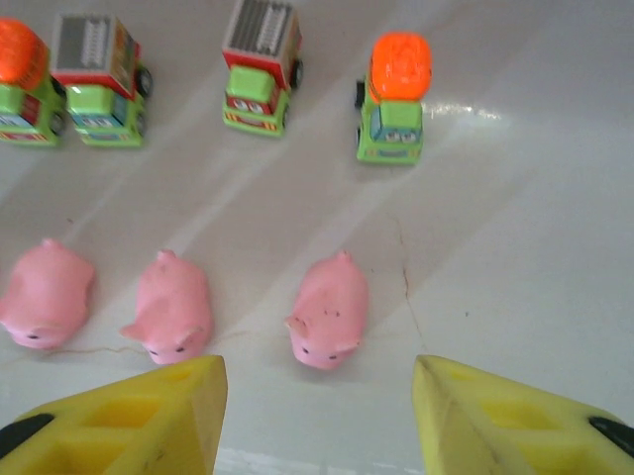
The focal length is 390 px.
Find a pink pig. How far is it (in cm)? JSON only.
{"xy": [327, 322], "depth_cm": 15.4}
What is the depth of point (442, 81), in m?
0.195
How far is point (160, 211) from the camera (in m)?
0.191
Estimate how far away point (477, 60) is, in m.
0.197
